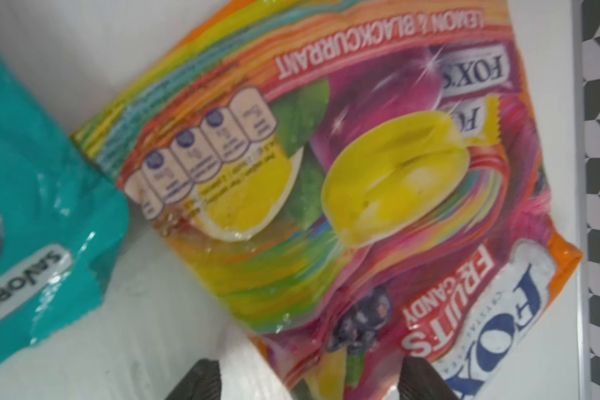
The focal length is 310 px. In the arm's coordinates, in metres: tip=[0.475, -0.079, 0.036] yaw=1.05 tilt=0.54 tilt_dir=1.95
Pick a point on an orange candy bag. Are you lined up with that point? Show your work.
Orange candy bag: at (353, 170)
Going straight down, the gripper lands at: (304, 369)
Offset right in the picture ≈ 0.013 m
Offset up in the picture ≈ 0.056 m
Picture right, in the arm's axes = (cos(yaw), sin(yaw)) = (cos(1.05), sin(1.05)) = (0.498, 0.867)
Picture up, in the arm's axes = (-sin(yaw), cos(yaw)) = (-0.867, 0.498)
Move = offset right * picture right + offset up * picture up = 0.013 * (0.498, 0.867) + 0.056 * (-0.867, 0.498) = (-0.042, 0.039) m
Goal = tip + move = (0.475, -0.079) + (-0.042, 0.039) = (0.433, -0.040) m
Distance to move = sqrt((-0.042)^2 + 0.039^2) = 0.057 m
Lined up (within 0.02 m)? 0.057 >= 0.02, so no
